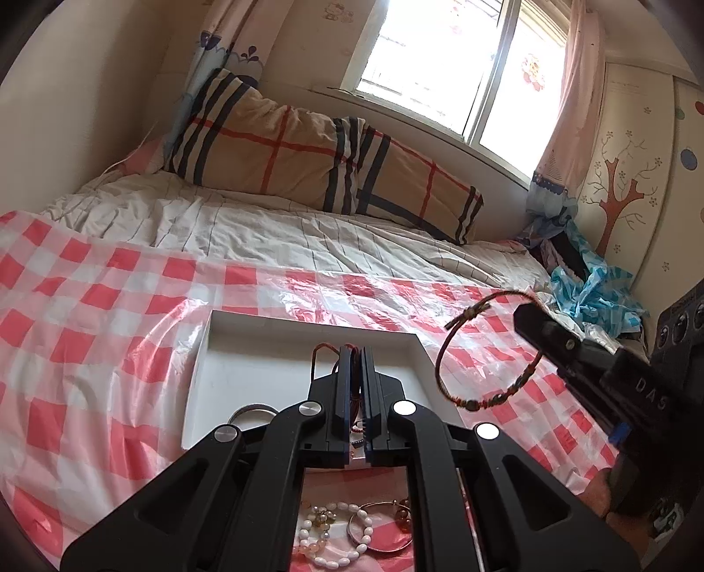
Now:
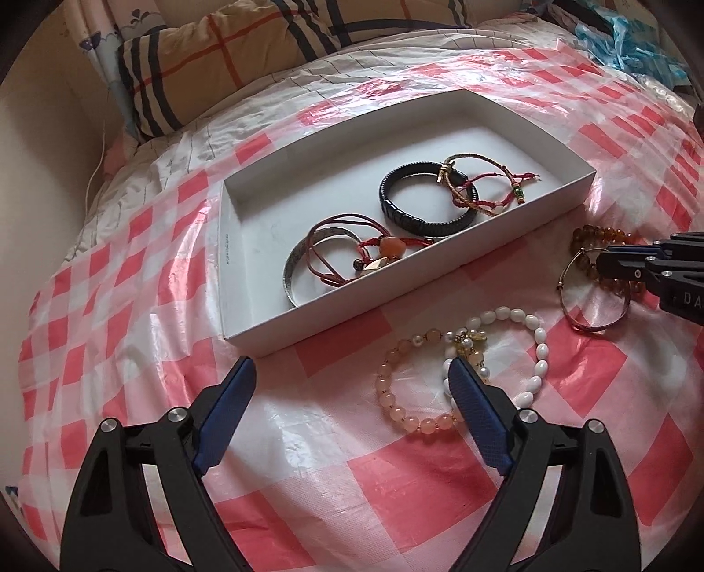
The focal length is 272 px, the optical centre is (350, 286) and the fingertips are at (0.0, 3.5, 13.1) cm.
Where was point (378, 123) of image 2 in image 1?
[340, 335]
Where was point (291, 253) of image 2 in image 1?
[238, 410]
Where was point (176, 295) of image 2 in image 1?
[137, 372]
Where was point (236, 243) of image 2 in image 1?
[201, 367]
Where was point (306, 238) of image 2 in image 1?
[252, 405]
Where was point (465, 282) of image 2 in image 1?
[339, 481]
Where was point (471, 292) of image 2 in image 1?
[339, 488]
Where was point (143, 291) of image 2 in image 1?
[109, 340]
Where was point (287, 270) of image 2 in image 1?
[231, 419]
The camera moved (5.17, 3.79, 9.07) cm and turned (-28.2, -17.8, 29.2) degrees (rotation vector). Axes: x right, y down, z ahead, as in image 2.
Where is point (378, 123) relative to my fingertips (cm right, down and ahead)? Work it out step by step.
Match in image 1: (340, 335)
Lens distortion: too large to triangulate
Depth ≈ 24.4 cm
Right of the camera ≈ 3.0 cm
Down from the camera ≈ -16.9 cm
From the fingertips = (right, down, depth) − fingertips = (3.0, -16.9, 24.4) − (0.0, 3.5, 13.1) = (3.0, -20.4, 11.3) cm
Is that point where the fingertips would close? no
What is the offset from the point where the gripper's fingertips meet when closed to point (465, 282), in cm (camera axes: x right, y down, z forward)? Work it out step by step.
Match in image 1: (339, 481)
Lens distortion: too large to triangulate
Depth ≈ 15.5 cm
Right of the camera ≈ 7.0 cm
Down from the camera ≈ -0.3 cm
From the fingertips = (right, down, depth) − fingertips = (7.0, -0.3, 15.5) − (0.0, 3.5, 13.1) = (7.0, -3.8, 2.4) cm
Is that point where the fingertips would close? no
